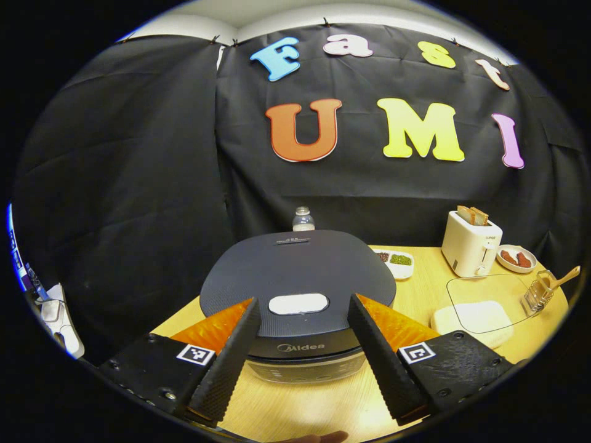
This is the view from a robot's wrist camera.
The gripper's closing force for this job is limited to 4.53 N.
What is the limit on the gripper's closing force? The gripper's closing force is limited to 4.53 N.
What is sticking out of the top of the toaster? slices of bread
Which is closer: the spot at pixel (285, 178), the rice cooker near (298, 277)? the rice cooker near (298, 277)
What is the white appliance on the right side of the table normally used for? It is normally used for toasting slices of bread.
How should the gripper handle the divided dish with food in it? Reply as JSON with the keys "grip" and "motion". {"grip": "hold gently by the rim", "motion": "keep level and move slowly so nothing spills"}
